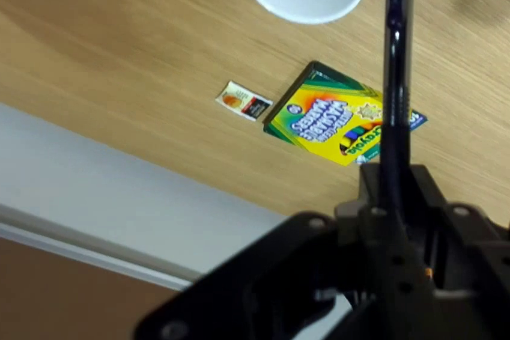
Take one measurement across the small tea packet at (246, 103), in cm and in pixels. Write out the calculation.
Physical size ≈ 6.3 cm
Edges: (222, 91), (263, 112)
Size in pixels = √((263 − 222)² + (112 − 91)²) = 46 px
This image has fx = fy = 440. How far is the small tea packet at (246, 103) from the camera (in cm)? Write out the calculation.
Depth = focal length × physical size ÷ size in pixels = 440 × 6.3 ÷ 46 = 60.3 cm
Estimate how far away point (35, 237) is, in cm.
66.7
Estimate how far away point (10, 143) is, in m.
0.722
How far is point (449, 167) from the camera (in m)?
0.665
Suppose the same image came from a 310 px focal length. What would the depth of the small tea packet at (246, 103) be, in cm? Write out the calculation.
Depth = focal length × physical size ÷ size in pixels = 310 × 6.3 ÷ 46 = 42.5 cm
